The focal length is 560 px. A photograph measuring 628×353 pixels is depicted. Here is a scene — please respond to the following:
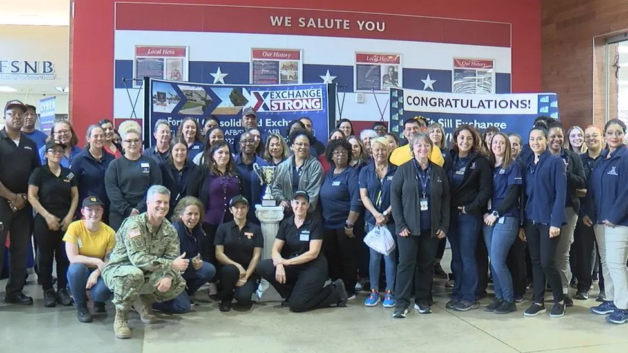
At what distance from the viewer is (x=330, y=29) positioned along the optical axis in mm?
8535

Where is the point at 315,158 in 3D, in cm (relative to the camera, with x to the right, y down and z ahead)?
(1, -17, 534)

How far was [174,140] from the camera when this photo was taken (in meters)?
5.31

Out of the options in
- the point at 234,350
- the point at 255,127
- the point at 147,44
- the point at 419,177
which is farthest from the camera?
the point at 147,44

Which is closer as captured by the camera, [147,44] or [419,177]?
[419,177]

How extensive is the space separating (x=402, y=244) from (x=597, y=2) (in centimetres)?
604

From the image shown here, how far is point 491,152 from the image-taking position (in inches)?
200

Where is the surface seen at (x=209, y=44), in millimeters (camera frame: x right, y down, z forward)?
(-1524, -1910, 8106)

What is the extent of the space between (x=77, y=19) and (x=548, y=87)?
7357 millimetres

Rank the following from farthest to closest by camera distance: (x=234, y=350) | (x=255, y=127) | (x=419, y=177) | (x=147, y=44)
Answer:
(x=147, y=44) → (x=255, y=127) → (x=419, y=177) → (x=234, y=350)

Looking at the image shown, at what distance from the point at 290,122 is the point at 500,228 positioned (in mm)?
2852

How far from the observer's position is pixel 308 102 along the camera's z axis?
21.5ft

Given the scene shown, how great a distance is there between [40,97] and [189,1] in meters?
11.8

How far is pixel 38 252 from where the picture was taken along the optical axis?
4909 millimetres

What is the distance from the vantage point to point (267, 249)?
5.17 meters

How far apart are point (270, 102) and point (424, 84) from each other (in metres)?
3.12

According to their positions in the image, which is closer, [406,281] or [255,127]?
[406,281]

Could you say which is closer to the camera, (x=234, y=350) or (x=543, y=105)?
(x=234, y=350)

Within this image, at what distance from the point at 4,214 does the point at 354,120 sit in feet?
17.2

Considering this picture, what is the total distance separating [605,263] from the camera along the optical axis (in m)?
4.75

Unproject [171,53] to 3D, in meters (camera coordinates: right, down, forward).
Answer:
(-2.05, -1.77, 8.02)

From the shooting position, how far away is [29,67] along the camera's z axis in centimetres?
1402

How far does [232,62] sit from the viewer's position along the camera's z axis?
819 cm
